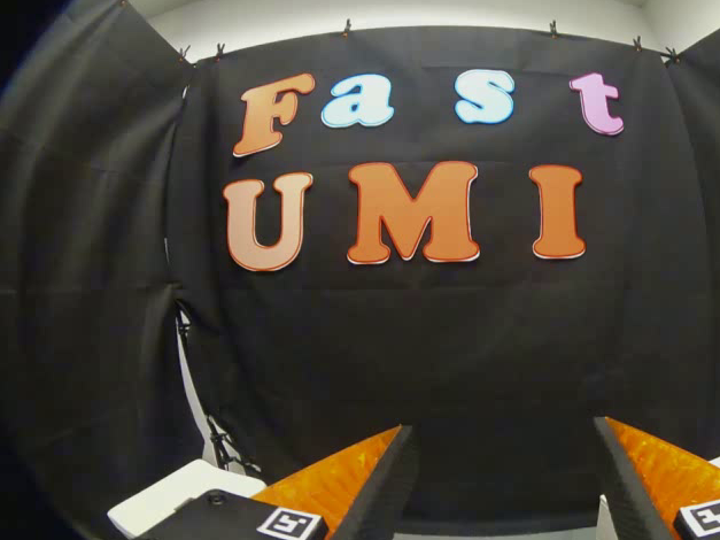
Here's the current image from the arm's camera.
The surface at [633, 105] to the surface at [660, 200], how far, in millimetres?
Around 435 mm, point to point.
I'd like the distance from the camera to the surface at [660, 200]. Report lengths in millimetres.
About 895 mm from the camera.
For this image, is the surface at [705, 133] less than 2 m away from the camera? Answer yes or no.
Yes.
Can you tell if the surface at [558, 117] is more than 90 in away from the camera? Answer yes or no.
No.
